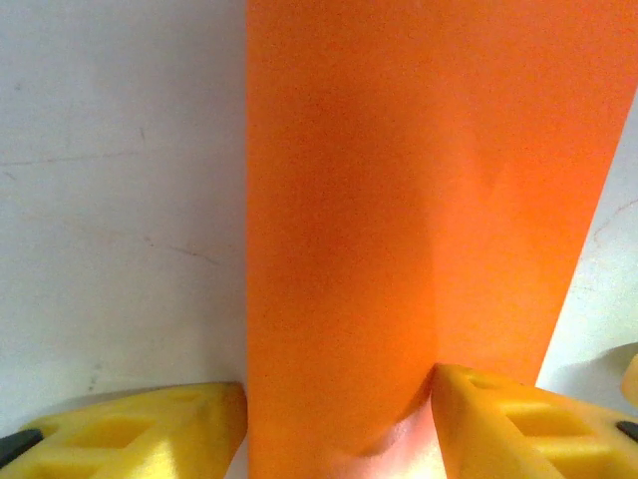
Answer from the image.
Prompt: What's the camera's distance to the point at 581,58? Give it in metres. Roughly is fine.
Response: Approximately 0.08 m

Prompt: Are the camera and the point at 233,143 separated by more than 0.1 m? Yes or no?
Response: No

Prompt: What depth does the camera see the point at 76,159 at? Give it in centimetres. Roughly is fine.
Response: Approximately 6 cm

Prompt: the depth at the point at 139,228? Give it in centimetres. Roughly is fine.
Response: Approximately 7 cm

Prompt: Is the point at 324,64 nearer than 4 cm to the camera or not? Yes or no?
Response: No

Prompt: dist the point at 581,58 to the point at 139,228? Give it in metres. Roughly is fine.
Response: Approximately 0.09 m

